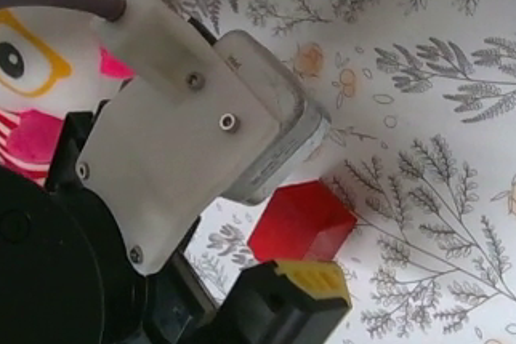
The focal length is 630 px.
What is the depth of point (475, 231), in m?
0.270
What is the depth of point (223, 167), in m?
0.185
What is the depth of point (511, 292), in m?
0.262
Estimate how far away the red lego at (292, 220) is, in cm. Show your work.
Physical span ≈ 4.8 cm
Edge pixels: (258, 222), (355, 219)
Span in pixels = sqrt((355 - 258)^2 + (222 - 219)^2) = 97 px
Depth = focal length * physical span / span in pixels = 630 * 4.8 / 97 = 31.2 cm
